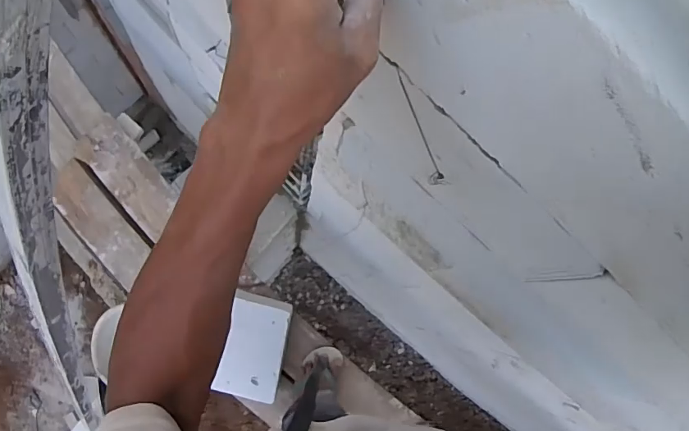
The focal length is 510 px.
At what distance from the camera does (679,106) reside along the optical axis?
8.37 inches

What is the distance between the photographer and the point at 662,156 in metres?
0.247

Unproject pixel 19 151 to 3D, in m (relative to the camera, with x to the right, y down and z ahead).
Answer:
(-0.198, -0.032, 0.258)

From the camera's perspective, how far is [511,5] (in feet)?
0.814

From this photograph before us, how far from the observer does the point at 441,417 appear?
302.9cm

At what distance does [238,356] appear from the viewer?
4.158 ft

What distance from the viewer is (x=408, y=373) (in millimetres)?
3153

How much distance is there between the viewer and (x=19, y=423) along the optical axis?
307.6cm

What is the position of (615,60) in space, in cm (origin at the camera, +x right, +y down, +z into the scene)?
(13.6, -7.7, 22.0)

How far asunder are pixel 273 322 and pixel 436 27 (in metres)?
1.049

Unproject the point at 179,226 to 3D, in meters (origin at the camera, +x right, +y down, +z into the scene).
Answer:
(-0.099, 0.008, 0.294)

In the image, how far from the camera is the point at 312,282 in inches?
125.00

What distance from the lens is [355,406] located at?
1.399 m

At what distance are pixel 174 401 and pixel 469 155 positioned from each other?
0.313 metres
